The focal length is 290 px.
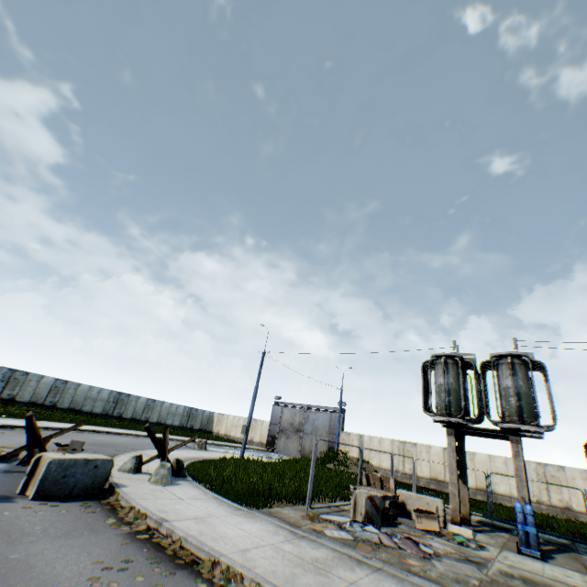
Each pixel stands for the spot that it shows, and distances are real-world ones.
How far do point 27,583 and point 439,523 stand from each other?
37.3 feet

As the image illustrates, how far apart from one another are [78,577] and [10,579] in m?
0.78

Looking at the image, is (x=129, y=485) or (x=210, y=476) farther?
(x=210, y=476)

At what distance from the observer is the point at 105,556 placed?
4.85 m

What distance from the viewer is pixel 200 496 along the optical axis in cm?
884

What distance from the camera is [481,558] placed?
26.3ft

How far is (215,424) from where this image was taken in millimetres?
46781

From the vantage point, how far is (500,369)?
476 inches

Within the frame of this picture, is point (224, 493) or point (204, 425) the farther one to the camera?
point (204, 425)

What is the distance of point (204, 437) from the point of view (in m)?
36.1

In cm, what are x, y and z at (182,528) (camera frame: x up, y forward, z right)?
(-486, 607, -230)

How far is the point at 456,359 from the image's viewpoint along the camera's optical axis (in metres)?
13.3

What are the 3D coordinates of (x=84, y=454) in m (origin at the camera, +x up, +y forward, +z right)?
(-4.46, 8.13, -5.78)

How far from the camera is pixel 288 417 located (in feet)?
130

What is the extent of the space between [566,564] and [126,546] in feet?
41.2

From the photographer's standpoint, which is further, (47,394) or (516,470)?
(47,394)

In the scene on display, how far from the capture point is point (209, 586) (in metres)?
4.54

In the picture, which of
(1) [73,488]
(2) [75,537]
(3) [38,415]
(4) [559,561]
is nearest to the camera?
(2) [75,537]

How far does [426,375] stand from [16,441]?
754 inches

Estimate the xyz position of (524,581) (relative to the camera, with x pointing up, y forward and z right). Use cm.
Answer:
(-669, 682, 536)

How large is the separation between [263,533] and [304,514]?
117 inches

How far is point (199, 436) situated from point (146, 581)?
3688 cm

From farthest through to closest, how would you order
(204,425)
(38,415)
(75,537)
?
1. (204,425)
2. (38,415)
3. (75,537)
